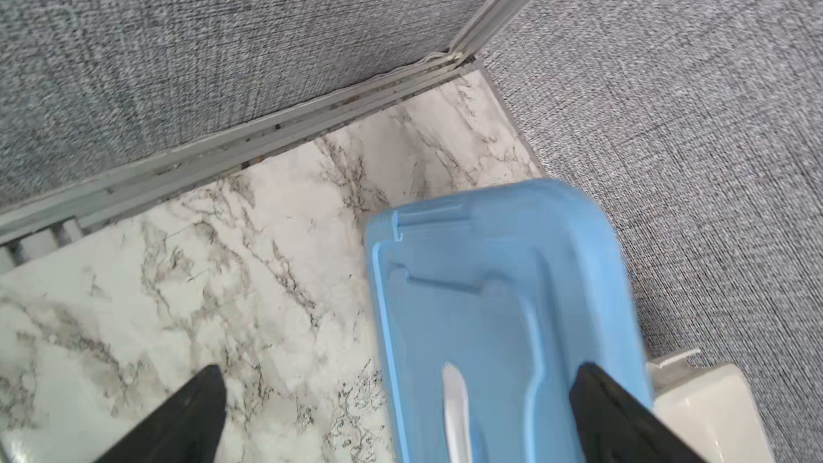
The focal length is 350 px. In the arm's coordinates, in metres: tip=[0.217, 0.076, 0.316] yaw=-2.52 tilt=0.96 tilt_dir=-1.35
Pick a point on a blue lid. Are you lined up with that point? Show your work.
Blue lid: at (539, 265)
Where the gripper would land if lowered vertically: (238, 354)
Error right in the image ≈ 0.095 m
Error up in the image ≈ 0.041 m
Image right, in the arm's axes = (cos(yaw), sin(yaw)) = (cos(-2.52), sin(-2.52)) = (-0.813, -0.582)
Image up, in the arm's axes = (-sin(yaw), cos(yaw)) = (0.582, -0.813)
Move = error right × image right + error up × image up = 0.095 × (-0.813, -0.582) + 0.041 × (0.582, -0.813) = (-0.053, -0.089) m
New position = tip + move = (0.217, 0.076) + (-0.053, -0.089) = (0.164, -0.013) m
Length of the move = √((-0.053)² + (-0.089)²) = 0.104 m
Lined up (within 0.02 m)? 0.104 ≥ 0.02, so no
